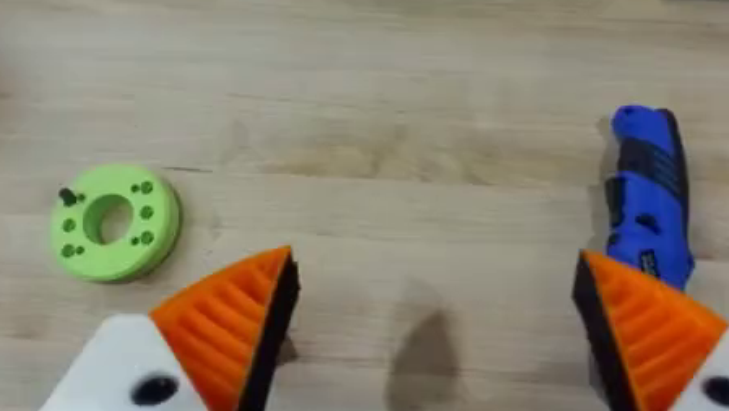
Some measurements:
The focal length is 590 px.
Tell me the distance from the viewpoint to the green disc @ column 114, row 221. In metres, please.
The depth is 0.469 metres.
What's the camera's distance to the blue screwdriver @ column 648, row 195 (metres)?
The blue screwdriver @ column 648, row 195 sits about 0.375 metres away.
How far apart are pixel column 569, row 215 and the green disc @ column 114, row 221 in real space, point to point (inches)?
Best guess: 13.3 inches.
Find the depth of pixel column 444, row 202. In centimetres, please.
43.5 centimetres, roughly.
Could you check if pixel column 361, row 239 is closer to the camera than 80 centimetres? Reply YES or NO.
YES
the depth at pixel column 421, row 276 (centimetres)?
I'd estimate 42.0 centimetres.
